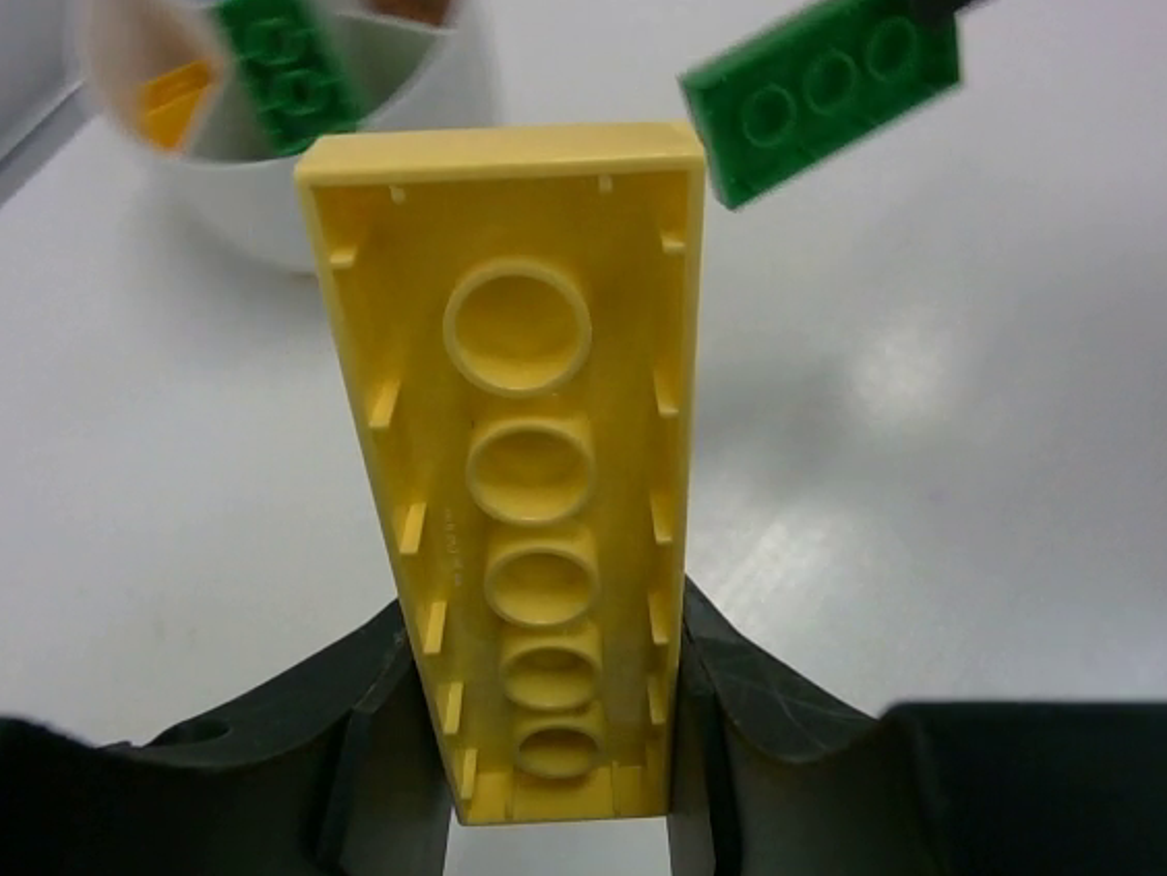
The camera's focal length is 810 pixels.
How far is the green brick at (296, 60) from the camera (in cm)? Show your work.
Actual size ≈ 2.8 cm
Opposite edges: (247, 85), (325, 46)
Size in pixels = √((325 − 247)² + (85 − 46)²) = 87 px
Distance from the camera = focal length × actual size / size in pixels = 810 × 2.8 / 87 = 26.1 cm
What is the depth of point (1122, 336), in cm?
32.4
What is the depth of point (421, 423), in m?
0.091
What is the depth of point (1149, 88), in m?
0.353
